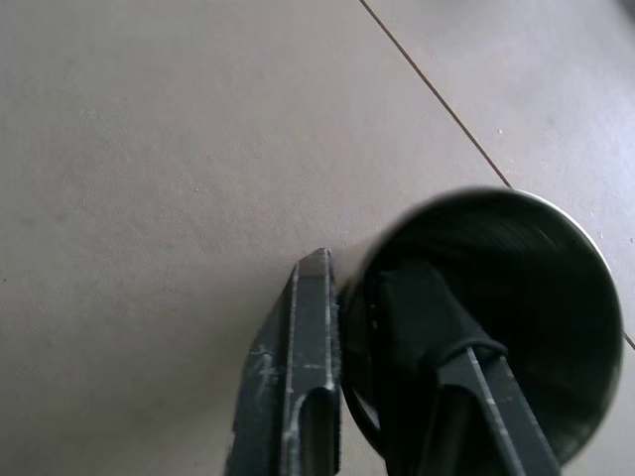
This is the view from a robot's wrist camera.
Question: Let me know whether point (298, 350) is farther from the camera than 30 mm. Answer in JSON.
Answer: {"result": true}

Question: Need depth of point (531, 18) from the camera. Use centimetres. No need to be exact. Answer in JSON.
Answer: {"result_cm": 23}

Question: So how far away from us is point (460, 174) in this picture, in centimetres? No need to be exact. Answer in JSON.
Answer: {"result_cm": 20}

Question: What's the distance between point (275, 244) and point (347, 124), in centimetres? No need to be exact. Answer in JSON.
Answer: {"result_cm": 7}

